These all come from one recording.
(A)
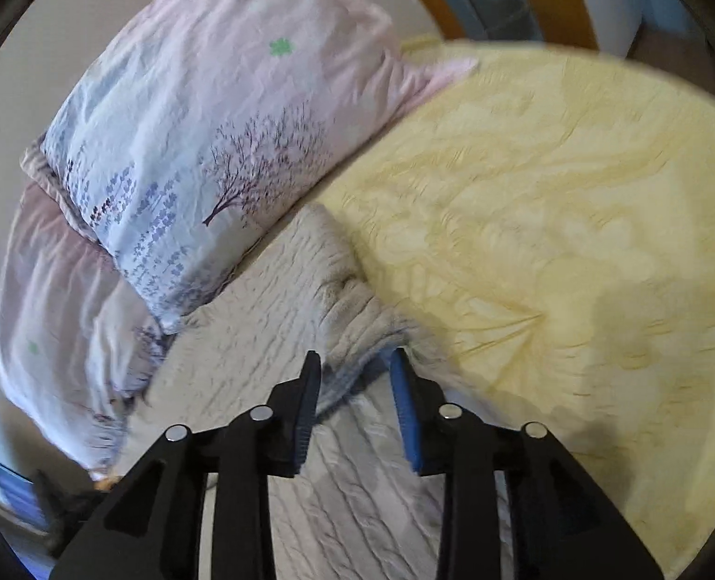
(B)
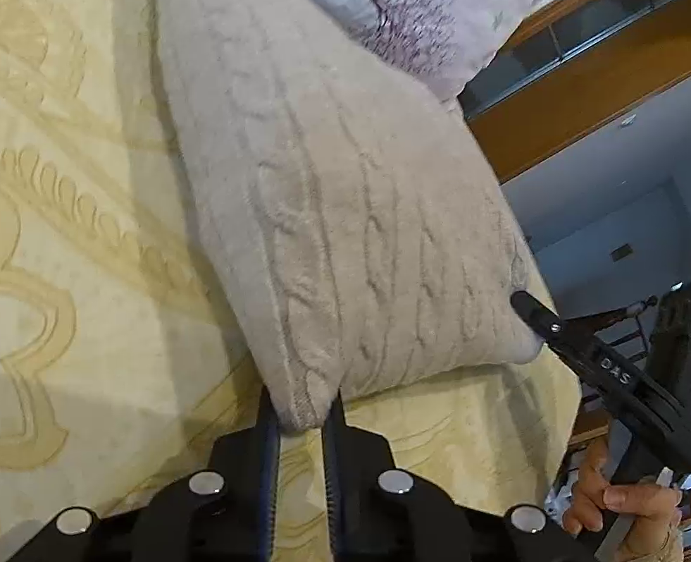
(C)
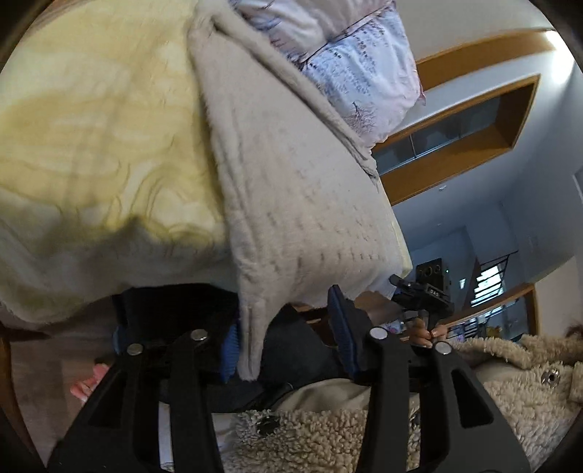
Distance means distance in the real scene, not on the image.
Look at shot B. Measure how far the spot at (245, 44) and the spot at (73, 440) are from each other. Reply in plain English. Somewhere around 13.9 cm.
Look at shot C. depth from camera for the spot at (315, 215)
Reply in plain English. 12.7 cm from the camera.
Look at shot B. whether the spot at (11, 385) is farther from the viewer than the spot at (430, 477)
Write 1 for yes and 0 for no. 0
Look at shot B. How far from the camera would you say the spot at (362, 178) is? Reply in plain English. About 14.2 cm.
